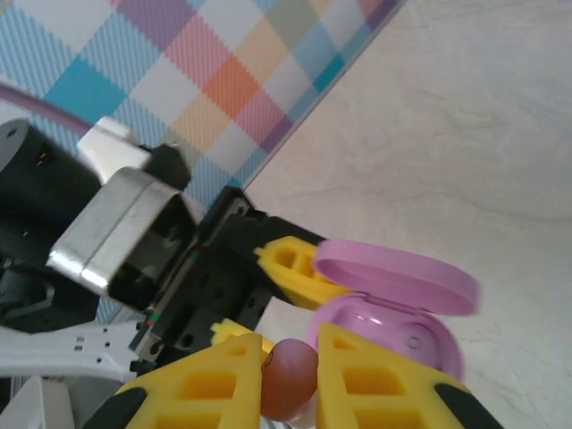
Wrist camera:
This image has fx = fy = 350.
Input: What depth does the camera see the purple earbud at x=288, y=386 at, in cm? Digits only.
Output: 8.1
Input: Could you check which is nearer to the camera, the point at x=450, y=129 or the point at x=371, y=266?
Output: point at x=371, y=266
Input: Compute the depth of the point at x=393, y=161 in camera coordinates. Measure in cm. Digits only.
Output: 52.0
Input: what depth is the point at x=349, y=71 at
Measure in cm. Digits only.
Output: 67.2
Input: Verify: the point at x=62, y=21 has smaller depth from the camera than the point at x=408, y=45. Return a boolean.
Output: True
